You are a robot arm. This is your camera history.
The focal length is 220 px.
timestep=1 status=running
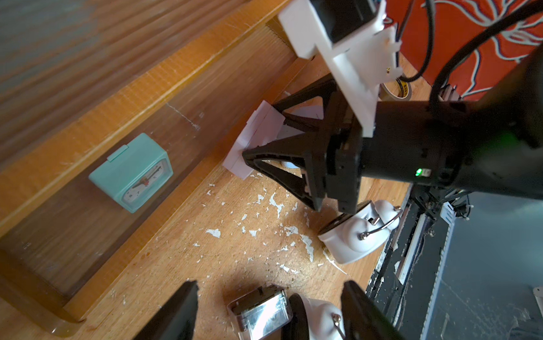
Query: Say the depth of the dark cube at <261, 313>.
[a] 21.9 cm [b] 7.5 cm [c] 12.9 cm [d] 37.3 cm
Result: [a] 21.9 cm
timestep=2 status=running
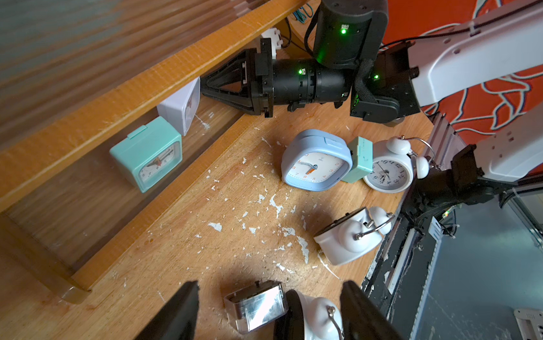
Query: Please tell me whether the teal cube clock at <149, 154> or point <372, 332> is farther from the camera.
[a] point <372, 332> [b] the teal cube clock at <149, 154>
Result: [b] the teal cube clock at <149, 154>
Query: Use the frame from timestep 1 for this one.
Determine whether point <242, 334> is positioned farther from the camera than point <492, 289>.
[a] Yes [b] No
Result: [b] No
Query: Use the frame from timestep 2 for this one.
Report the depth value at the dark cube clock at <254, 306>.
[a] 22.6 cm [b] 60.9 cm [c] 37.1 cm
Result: [a] 22.6 cm
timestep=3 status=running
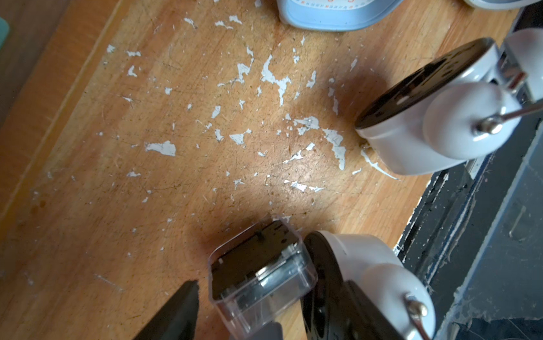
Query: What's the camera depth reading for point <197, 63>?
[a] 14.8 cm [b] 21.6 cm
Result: [a] 14.8 cm
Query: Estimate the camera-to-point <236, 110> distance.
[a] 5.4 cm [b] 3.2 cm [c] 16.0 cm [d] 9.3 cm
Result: [c] 16.0 cm
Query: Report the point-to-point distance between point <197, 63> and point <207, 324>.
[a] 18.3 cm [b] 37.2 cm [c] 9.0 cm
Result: [a] 18.3 cm
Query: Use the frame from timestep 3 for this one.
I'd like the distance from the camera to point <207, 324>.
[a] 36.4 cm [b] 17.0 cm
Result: [b] 17.0 cm
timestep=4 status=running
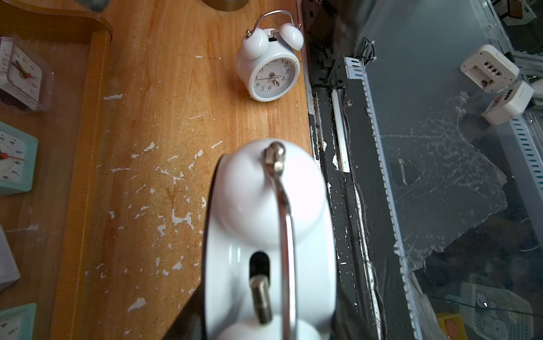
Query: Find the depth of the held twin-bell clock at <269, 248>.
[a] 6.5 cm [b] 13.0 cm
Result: [a] 6.5 cm
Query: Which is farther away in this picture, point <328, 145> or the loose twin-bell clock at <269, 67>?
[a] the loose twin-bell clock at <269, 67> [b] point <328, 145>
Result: [b] point <328, 145>
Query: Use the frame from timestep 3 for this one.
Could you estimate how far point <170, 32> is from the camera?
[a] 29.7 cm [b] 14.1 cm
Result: [b] 14.1 cm
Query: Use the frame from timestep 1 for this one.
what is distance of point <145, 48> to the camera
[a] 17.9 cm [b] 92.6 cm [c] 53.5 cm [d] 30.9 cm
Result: [d] 30.9 cm
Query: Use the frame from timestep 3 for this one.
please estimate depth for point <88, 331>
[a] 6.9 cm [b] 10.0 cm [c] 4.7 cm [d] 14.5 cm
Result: [d] 14.5 cm
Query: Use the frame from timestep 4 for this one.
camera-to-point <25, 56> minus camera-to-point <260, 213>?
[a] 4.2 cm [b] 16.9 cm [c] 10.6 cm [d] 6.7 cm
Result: [b] 16.9 cm
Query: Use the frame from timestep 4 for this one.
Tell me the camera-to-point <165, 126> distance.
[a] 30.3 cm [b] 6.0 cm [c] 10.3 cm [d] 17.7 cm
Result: [a] 30.3 cm
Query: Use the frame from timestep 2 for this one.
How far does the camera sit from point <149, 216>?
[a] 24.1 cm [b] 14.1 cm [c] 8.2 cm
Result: [a] 24.1 cm
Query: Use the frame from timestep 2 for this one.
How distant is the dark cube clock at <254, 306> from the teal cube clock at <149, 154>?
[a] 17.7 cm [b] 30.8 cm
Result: [a] 17.7 cm
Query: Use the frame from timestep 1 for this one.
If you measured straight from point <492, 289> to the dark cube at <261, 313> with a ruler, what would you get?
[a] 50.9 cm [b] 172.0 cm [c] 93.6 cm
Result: [a] 50.9 cm
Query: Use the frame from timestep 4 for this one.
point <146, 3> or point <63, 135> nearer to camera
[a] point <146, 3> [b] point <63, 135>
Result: [b] point <63, 135>
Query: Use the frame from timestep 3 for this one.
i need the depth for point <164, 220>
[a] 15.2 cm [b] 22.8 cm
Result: [a] 15.2 cm
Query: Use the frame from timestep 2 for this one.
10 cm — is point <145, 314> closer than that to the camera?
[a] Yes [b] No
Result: [b] No
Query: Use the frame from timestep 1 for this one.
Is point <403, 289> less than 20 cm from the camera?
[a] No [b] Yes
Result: [a] No
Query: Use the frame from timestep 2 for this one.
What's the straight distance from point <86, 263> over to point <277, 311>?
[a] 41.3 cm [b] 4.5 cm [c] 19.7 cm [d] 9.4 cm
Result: [c] 19.7 cm
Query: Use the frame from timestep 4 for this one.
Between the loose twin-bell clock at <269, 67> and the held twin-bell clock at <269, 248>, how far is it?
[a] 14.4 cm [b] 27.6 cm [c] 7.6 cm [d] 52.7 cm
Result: [b] 27.6 cm
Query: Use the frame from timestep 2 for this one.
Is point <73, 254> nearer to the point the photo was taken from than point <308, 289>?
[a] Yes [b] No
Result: [a] Yes
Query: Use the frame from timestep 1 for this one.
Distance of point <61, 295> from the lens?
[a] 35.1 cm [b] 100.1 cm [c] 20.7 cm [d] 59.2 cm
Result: [c] 20.7 cm
